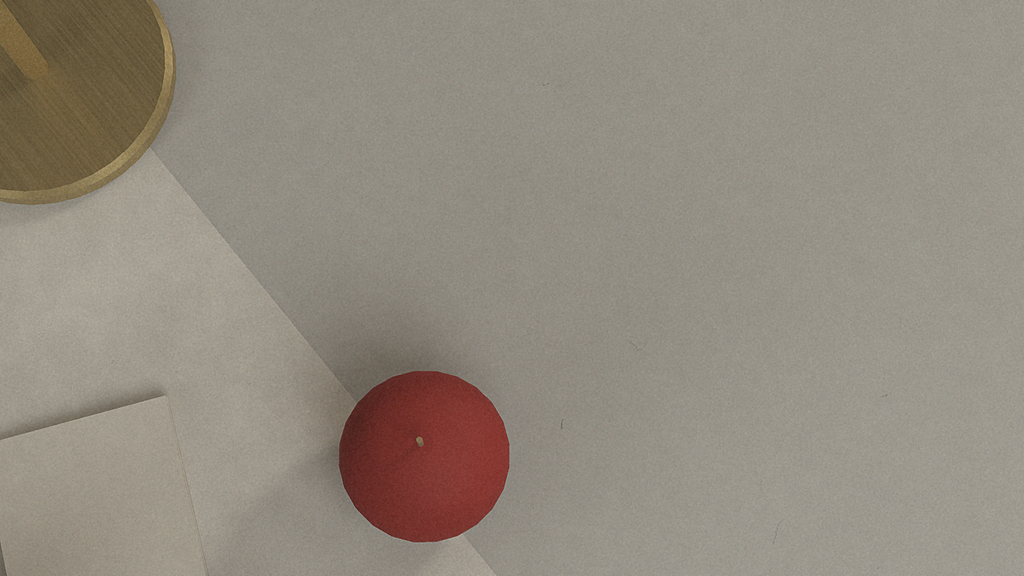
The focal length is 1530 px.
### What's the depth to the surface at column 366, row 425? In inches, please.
25

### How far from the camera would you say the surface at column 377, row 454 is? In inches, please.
24

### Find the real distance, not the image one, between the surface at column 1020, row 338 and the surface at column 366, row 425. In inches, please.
12

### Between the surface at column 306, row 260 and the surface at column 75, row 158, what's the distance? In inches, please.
5

